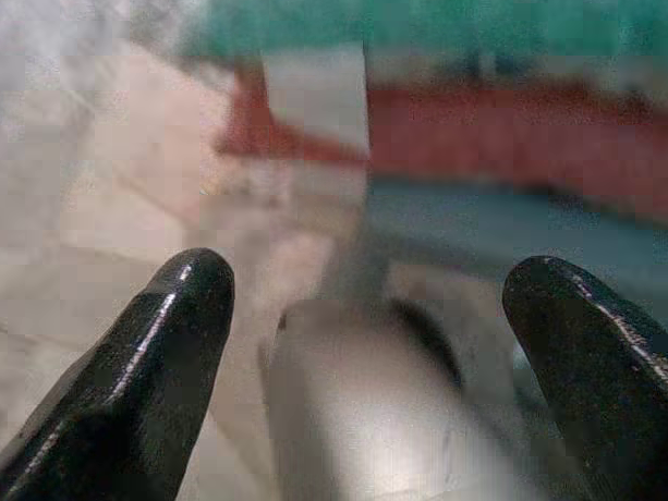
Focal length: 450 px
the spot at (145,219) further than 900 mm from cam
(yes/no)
no
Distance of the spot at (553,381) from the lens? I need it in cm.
8.3 cm, roughly.
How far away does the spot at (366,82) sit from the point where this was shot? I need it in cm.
The camera is 19.7 cm from the spot at (366,82).
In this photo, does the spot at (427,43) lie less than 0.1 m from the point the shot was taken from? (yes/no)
no
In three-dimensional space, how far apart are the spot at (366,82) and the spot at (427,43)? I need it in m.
I'd say 0.031 m.
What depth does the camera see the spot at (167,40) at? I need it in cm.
Looks like 81.9 cm.
